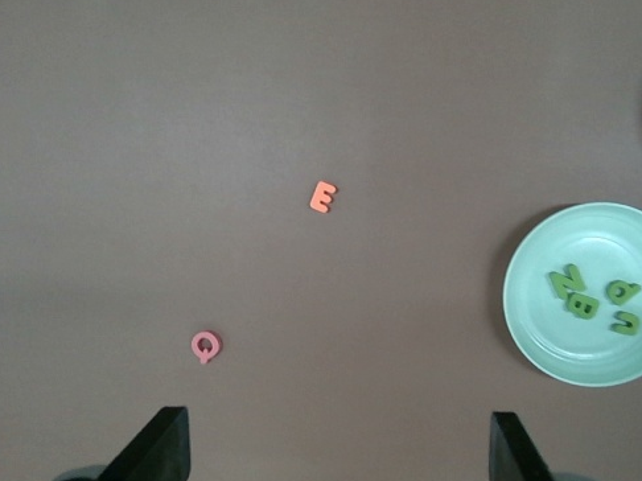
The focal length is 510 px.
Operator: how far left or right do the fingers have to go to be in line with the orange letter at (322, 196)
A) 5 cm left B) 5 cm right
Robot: A
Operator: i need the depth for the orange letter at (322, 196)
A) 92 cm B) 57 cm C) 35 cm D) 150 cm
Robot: B
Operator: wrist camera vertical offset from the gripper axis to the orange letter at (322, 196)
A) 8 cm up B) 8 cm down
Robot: A
